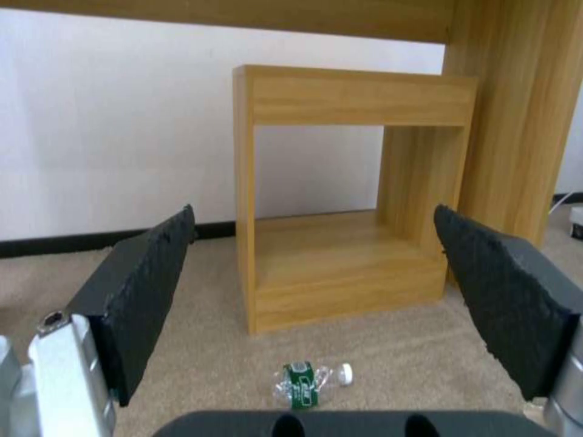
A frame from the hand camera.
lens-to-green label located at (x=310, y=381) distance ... 57.5 centimetres.
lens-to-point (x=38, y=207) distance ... 93.0 centimetres.
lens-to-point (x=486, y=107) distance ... 72.7 centimetres.
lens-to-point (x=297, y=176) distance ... 114.5 centimetres.
